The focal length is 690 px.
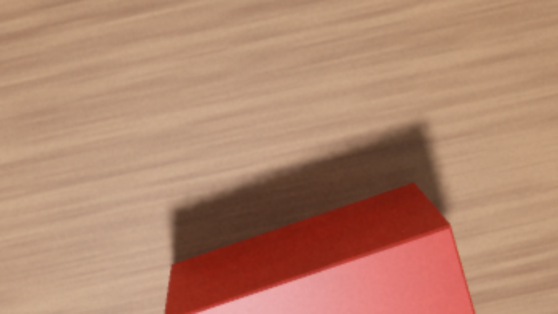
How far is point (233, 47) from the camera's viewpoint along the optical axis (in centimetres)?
23.8

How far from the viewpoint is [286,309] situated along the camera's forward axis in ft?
0.72

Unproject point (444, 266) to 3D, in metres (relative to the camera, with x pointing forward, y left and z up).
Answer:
(0.220, -0.052, -0.035)

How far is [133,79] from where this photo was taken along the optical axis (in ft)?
0.78

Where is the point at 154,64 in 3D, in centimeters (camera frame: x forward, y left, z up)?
(23.7, 4.3, 3.2)

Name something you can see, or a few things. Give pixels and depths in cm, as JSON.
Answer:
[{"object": "block", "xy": [315, 293], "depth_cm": 21.9}]

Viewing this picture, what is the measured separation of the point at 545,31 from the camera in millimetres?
246

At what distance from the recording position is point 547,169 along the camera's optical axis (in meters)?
0.26

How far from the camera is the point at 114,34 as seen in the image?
0.23 meters

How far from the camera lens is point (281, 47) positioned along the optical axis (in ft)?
0.79

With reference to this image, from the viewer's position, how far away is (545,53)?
248 mm
